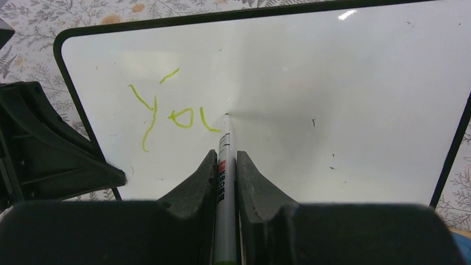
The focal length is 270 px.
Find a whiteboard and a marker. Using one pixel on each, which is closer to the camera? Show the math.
Whiteboard: at (339, 84), depth ≈ 20.0 cm
Marker: at (224, 241), depth ≈ 8.5 cm
Comparison: 8.5 < 20.0
Closer: marker
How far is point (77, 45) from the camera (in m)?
0.19
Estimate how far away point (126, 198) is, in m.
0.27
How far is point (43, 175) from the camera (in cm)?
22.6
